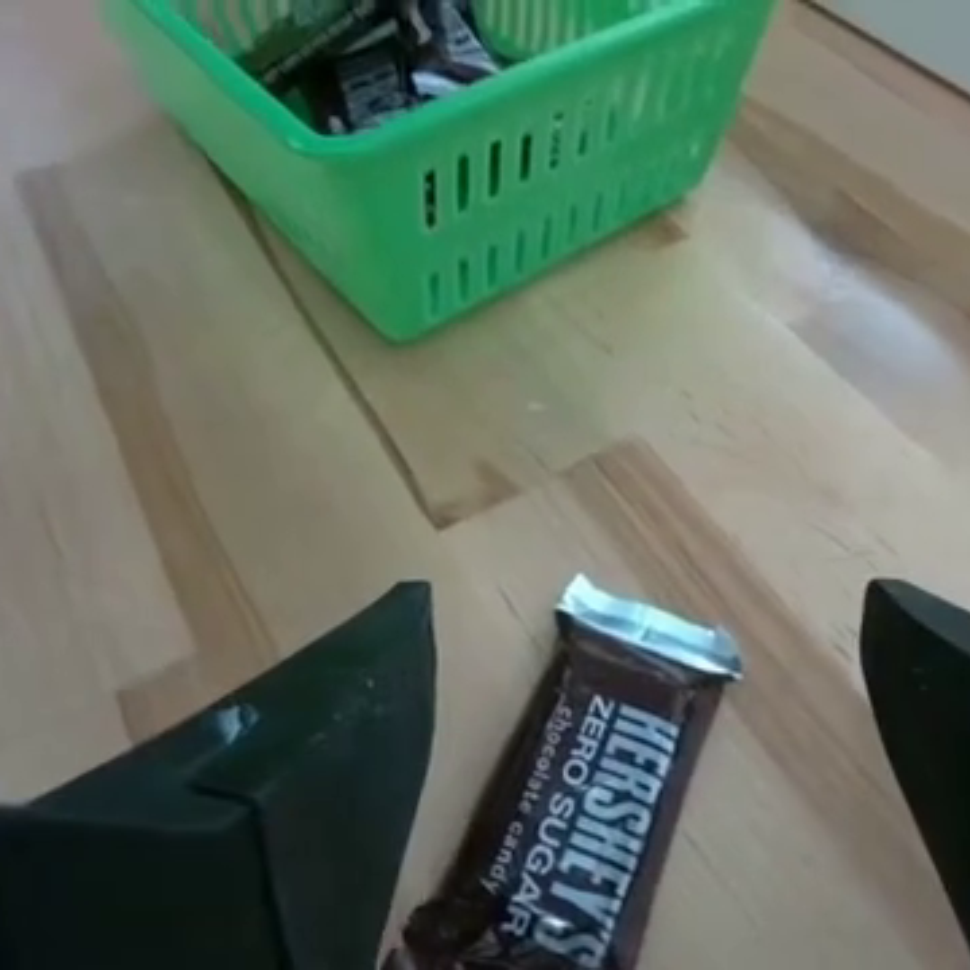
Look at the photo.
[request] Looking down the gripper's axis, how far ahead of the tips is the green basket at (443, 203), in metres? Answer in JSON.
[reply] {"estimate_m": 0.065}
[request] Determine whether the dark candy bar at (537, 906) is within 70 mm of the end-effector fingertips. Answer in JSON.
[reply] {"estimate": true}
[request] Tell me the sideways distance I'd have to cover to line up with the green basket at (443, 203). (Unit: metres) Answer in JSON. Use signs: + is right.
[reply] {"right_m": -0.037}
